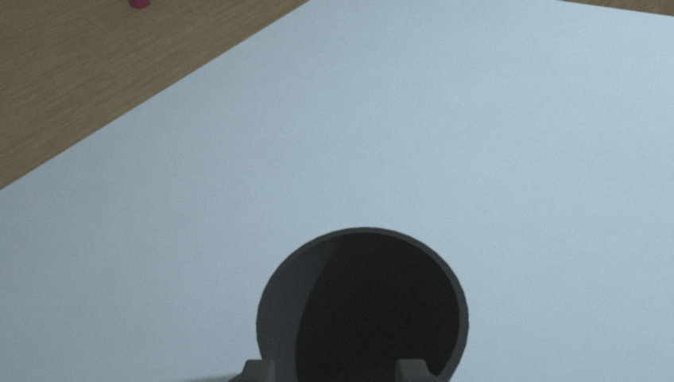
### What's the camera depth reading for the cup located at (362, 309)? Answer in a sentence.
The cup located at (362, 309) lies at roughly 20.9 cm from the camera.

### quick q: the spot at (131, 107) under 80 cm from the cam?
no

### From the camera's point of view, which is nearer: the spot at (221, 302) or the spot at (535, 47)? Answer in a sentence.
Between the spot at (221, 302) and the spot at (535, 47), the lens is nearest to the spot at (221, 302).

